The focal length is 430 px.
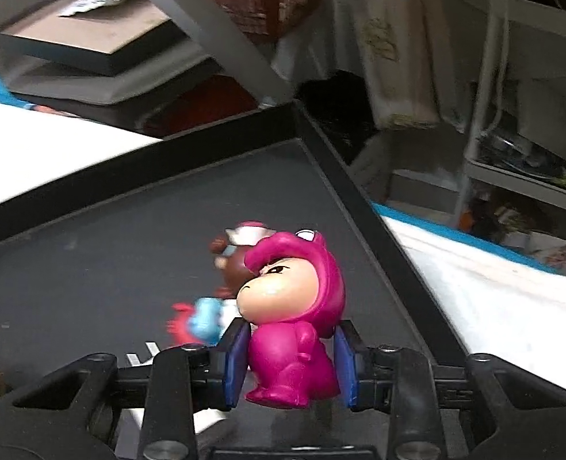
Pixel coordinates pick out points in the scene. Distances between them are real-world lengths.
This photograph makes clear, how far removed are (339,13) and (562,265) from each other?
1.787 ft

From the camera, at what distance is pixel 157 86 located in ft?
1.712

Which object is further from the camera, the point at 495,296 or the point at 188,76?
the point at 188,76

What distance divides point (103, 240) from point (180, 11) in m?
0.280

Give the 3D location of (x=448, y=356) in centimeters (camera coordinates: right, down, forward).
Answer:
(7.6, 5.8, 18.0)

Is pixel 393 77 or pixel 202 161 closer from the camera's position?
pixel 202 161

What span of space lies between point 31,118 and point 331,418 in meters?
0.455

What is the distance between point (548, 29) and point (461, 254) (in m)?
0.333

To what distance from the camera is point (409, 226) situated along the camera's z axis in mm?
250

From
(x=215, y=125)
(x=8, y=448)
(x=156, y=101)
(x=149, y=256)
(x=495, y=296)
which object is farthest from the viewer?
(x=156, y=101)

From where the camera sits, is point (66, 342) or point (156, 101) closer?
point (66, 342)

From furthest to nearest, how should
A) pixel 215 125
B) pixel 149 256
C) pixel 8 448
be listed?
pixel 215 125, pixel 149 256, pixel 8 448

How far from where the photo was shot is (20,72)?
66.1 cm

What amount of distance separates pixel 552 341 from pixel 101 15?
0.793 meters

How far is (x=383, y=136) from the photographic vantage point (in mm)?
714

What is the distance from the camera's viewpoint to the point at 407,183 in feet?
2.844

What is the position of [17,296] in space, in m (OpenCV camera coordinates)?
(-0.183, 0.046, 0.252)

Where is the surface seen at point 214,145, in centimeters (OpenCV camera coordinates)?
(-4.9, -6.1, 30.2)

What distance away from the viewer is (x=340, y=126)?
2.223 ft

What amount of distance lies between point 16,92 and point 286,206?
1.921 ft

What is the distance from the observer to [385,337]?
0.685 feet

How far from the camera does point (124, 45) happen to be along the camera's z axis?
506 millimetres

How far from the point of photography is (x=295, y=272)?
0.129m
